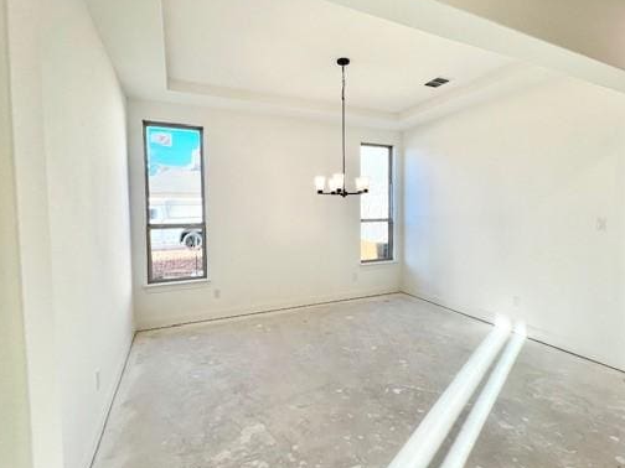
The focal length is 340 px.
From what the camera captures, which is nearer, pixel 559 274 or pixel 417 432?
pixel 417 432

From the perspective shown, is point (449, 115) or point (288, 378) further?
point (449, 115)

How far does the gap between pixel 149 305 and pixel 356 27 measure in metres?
3.71

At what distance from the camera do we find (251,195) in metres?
4.65

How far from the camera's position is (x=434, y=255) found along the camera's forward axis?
4973 millimetres

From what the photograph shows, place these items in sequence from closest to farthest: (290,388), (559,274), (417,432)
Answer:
(417,432) → (290,388) → (559,274)

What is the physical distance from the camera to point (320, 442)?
7.05ft

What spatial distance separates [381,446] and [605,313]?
8.21 feet

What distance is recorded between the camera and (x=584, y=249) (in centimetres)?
316

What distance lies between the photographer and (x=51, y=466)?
0.93 meters

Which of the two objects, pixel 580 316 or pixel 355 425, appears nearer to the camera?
pixel 355 425

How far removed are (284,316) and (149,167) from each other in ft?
8.21

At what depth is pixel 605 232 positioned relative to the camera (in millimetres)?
2995

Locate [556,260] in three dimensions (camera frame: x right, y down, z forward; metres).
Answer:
(2.49, 0.27, 3.40)

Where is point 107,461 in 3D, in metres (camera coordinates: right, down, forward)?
(-1.16, 1.29, 2.06)

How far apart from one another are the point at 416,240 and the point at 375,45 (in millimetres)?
3207

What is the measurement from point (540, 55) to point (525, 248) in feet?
8.00

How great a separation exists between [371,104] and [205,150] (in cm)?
225

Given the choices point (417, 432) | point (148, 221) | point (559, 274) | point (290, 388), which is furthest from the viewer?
point (148, 221)

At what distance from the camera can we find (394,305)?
5.00 m

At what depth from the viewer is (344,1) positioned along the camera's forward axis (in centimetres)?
146

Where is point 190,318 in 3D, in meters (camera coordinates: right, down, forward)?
(-1.51, 1.05, 4.42)

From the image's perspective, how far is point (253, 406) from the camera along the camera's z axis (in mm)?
2564
